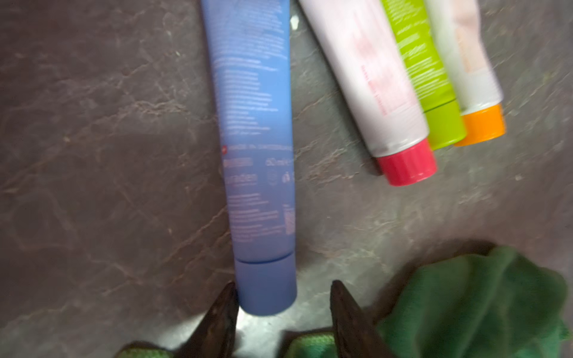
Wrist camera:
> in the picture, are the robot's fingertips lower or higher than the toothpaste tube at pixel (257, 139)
lower
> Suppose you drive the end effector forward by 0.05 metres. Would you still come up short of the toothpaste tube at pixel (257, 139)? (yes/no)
no
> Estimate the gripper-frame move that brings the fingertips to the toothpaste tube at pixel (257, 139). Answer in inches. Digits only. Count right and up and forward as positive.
[-0.5, 2.4, 1.0]
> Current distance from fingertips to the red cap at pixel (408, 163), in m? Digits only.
0.090
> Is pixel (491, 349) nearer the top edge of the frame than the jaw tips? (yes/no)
no
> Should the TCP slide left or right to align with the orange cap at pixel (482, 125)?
right
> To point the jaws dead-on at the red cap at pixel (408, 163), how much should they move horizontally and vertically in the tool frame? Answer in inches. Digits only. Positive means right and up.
[2.7, 1.8]
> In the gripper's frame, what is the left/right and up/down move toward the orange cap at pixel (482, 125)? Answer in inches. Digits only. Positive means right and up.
[5.0, 2.3]
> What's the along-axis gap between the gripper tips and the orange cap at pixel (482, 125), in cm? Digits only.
6.6
